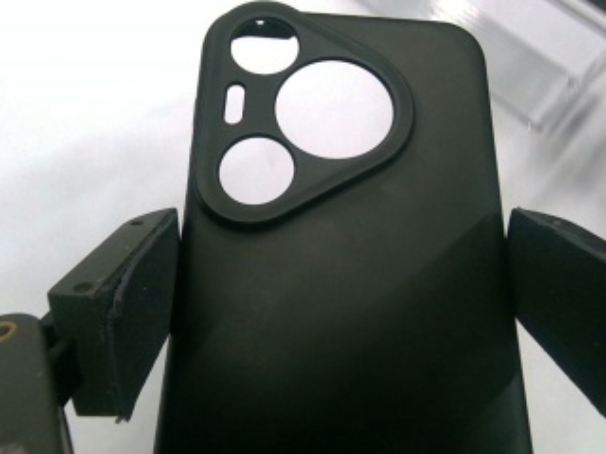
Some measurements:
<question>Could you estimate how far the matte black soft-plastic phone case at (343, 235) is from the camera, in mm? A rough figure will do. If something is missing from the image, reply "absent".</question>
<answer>87 mm</answer>
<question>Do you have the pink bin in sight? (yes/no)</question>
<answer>no</answer>
